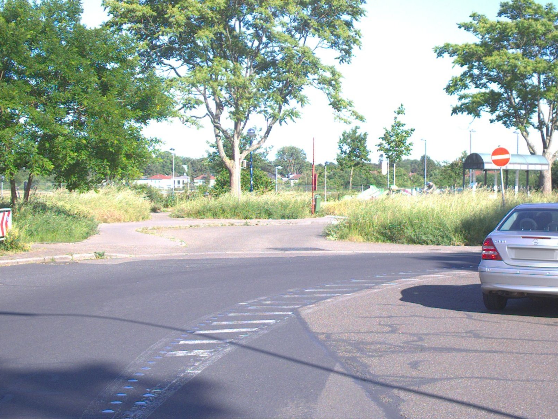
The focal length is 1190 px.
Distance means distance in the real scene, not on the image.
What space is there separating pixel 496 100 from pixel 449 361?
56.7 meters

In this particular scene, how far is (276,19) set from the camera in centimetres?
5089

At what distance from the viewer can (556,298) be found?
14053mm

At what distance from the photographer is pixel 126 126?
30.9 metres

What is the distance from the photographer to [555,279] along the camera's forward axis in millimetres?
13993

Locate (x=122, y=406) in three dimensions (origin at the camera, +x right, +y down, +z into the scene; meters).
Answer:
(-1.10, 1.38, 8.40)

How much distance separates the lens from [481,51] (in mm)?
65319

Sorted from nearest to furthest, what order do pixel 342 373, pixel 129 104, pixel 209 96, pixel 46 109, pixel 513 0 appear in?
pixel 342 373 < pixel 46 109 < pixel 129 104 < pixel 209 96 < pixel 513 0

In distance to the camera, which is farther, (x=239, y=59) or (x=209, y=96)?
(x=239, y=59)

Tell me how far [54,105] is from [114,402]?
23594 mm

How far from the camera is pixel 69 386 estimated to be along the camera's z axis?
9163 mm

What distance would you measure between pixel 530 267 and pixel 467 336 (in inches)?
68.8

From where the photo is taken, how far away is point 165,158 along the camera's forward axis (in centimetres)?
3313

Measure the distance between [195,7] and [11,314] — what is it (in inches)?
1613

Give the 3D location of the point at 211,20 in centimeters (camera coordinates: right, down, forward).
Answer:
(-342, -945, 6010)

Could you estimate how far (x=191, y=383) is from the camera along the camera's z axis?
368 inches

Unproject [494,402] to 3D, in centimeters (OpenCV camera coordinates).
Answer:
(159, 141, 882)

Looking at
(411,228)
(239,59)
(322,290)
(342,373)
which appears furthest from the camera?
(239,59)

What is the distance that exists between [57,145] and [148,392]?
22.6 metres

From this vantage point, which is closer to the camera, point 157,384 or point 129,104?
point 157,384

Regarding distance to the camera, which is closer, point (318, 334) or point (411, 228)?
point (318, 334)

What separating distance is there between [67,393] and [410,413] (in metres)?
2.54

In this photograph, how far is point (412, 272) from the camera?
70.3 feet
